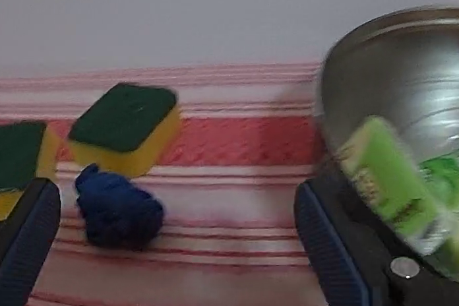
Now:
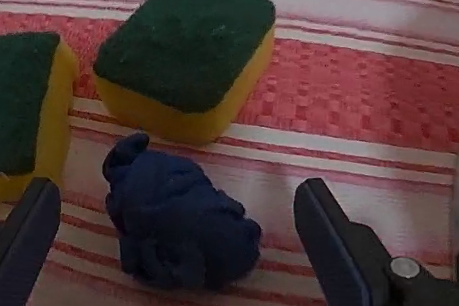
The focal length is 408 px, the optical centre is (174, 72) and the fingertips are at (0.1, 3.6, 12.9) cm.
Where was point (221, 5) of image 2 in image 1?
[143, 96]
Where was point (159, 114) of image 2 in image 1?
[106, 157]
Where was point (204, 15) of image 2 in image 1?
[132, 102]
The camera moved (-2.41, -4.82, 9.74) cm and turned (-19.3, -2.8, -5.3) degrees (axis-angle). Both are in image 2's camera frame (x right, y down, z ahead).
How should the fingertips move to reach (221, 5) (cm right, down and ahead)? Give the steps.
Same point in image 1: (143, 96)
Lens distortion: small
Corrected for the turn = (143, 96) rotated by (19.3, 2.8, 5.3) degrees = (167, -46)
Disparity in x = 167 - 221 = -54 px
Pixels from centre = 167 - 174 = -7 px
Depth = (focal length * move right - pixels from centre * move ahead) / disparity = (408 * (-2.41) - (-7) * 9.74) / (-54) = (-983.28 - (-68.18)) / (-54) = -915.1 / (-54) = 16.9 cm
Right of the camera = (x - centre x) * depth / focal length = (221 - 174) * 16.9 / 408 = 1.9 cm
Down from the camera = (y - centre y) * depth / focal length = (5 - 72) * 16.9 / 408 = -2.8 cm
From the fingertips = (right, down, depth) - fingertips = (1.9, -2.8, 16.9) - (0.1, 3.6, 12.9) = (1.8, -6.4, 4.0) cm
If I closed now, would that point be between the fingertips? no
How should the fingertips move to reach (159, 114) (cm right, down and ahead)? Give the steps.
Same point in image 1: (106, 157)
Lens distortion: small
Corrected for the turn = (106, 157) rotated by (19.3, 2.8, 5.3) degrees = (126, 12)
Disparity in y = 12 - 114 = -102 px
Pixels from centre = 12 - 72 = -60 px
Depth = (focal length * move down - pixels from centre * move ahead) / disparity = (408 * (-4.82) - (-60) * 9.74) / (-102) = (-1966.56 - (-584.4)) / (-102) = -1382.16 / (-102) = 13.6 cm
Right of the camera = (x - centre x) * depth / focal length = (159 - 174) * 13.6 / 408 = -0.5 cm
Down from the camera = (y - centre y) * depth / focal length = (114 - 72) * 13.6 / 408 = 1.4 cm
From the fingertips = (right, down, depth) - fingertips = (-0.5, 1.4, 13.6) - (0.1, 3.6, 12.9) = (-0.6, -2.2, 0.7) cm
If I closed now, would that point be between the fingertips? no
